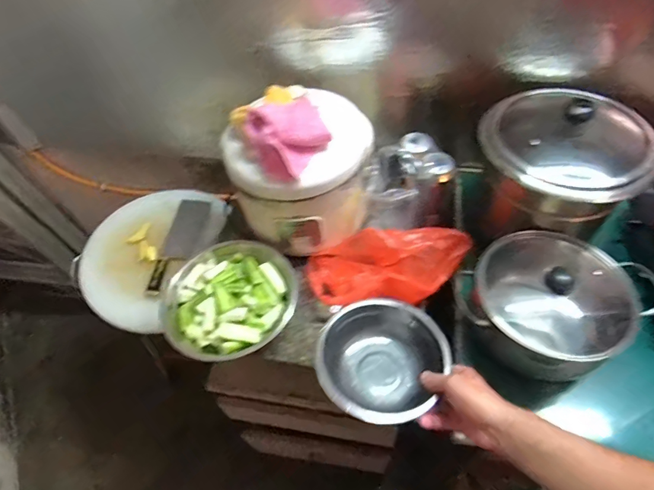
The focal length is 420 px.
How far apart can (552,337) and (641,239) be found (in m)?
0.280

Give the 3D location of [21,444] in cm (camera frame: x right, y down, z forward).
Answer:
(-109.4, 71.6, 154.3)

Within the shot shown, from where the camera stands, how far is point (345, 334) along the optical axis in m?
0.627

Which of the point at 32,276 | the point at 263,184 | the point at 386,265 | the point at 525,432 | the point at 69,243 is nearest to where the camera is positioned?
the point at 525,432

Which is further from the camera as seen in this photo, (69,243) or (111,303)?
(69,243)

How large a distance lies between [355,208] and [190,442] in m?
1.130

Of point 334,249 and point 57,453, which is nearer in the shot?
point 334,249

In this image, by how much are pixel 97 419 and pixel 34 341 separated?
17.08 inches

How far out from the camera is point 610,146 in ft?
2.403

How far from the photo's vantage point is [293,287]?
2.531 feet

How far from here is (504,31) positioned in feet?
2.635

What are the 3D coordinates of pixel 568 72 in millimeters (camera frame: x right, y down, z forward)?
(487, -347, 832)

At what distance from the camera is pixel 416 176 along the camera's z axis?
2.504 feet

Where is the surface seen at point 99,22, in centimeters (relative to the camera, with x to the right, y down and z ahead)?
(-50.6, -49.6, 93.8)

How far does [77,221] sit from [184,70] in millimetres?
851

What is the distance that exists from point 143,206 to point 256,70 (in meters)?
0.469

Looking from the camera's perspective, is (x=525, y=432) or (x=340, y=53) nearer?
(x=525, y=432)

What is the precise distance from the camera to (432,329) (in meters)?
0.633

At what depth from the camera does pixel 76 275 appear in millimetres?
999

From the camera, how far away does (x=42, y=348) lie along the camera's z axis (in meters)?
1.807

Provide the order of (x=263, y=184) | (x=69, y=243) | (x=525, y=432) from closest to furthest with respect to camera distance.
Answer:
(x=525, y=432) → (x=263, y=184) → (x=69, y=243)

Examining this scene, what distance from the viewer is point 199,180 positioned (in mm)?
1213

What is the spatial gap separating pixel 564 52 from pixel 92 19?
39.26 inches
